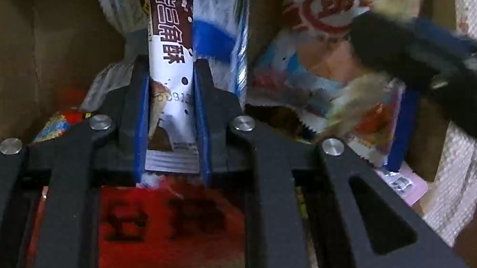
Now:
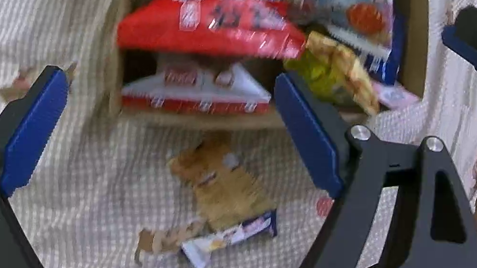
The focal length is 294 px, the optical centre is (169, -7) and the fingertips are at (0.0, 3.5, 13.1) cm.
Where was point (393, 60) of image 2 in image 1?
[399, 141]
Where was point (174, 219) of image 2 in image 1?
out of view
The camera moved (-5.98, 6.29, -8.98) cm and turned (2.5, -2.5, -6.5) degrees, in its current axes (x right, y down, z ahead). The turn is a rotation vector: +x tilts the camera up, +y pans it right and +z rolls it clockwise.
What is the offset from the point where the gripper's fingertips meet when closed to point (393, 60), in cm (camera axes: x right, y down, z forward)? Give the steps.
Match in image 1: (399, 141)
Lens distortion: too large to triangulate
Depth ≈ 21.7 cm
Right of the camera ≈ 21.5 cm
Down from the camera ≈ 6.5 cm
From the fingertips = (right, down, depth) − fingertips = (21.5, 6.5, 21.7) − (0.0, 3.5, 13.1) = (21.5, 3.0, 8.6) cm
If I closed now, would that point be between the fingertips? no
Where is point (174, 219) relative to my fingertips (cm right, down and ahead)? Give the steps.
Match in image 1: out of view, so can't triangulate
Depth ≈ 18.6 cm
Right of the camera ≈ 0.4 cm
Down from the camera ≈ 18.3 cm
From the fingertips = (right, down, depth) − fingertips = (0.4, 18.3, 18.6) − (0.0, 3.5, 13.1) = (0.4, 14.8, 5.5) cm
If I closed now, would that point be between the fingertips? no
